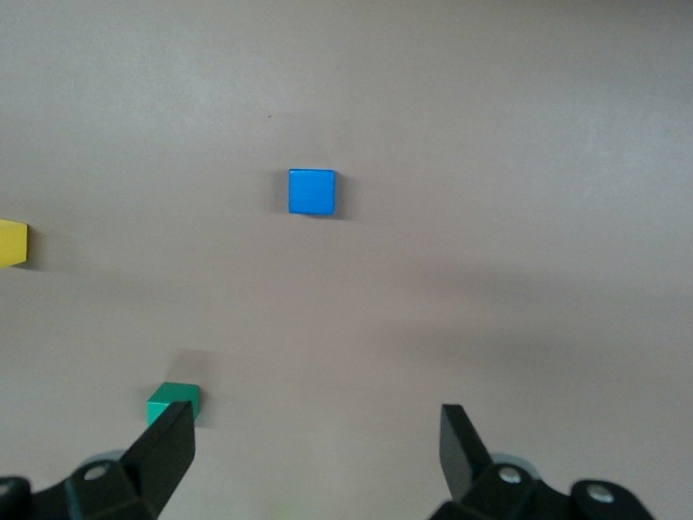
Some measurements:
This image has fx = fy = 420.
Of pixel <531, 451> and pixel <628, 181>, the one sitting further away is pixel <531, 451>.
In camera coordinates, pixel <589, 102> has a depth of 49.2 cm.
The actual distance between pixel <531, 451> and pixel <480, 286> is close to 26.4 cm.
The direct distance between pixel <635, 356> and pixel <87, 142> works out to 76.2 cm.
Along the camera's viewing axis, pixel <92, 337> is 56.4 cm out.
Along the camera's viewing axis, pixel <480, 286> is 54.4 cm out.
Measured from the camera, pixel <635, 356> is 56.5 cm away.
